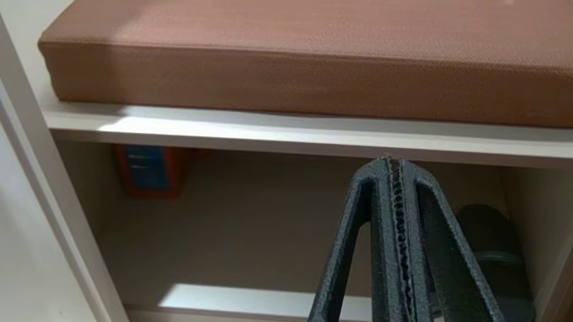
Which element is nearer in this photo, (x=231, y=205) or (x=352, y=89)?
(x=352, y=89)

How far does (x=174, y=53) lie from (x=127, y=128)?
0.108 m

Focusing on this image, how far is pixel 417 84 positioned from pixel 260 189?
53.7 cm

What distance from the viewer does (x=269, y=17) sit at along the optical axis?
69.7cm

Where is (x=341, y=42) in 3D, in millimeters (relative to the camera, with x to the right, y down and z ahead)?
(67, -137, 642)

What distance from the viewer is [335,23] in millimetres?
679

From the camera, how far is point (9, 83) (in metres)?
0.575

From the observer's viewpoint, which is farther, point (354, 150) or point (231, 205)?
point (231, 205)

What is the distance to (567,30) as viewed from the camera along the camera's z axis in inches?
25.28

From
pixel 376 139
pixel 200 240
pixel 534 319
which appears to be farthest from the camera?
pixel 200 240

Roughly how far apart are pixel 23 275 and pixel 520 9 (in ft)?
2.404

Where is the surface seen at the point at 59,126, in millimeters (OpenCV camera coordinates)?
(-272, -39, 690)

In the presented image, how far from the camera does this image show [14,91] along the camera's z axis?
583 mm

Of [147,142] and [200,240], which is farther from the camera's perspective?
[200,240]

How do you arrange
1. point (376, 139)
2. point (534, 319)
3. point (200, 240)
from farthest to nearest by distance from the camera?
point (200, 240)
point (534, 319)
point (376, 139)

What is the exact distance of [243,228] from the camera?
3.385ft

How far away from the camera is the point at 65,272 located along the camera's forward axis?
712mm

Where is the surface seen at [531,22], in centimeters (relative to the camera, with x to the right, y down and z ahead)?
(30.7, -17.3, 66.0)

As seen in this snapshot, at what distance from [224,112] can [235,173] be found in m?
0.463

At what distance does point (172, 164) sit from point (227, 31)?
0.462 m

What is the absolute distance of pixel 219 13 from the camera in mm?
709

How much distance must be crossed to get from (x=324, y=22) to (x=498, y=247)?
505mm

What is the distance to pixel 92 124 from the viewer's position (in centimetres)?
69.2
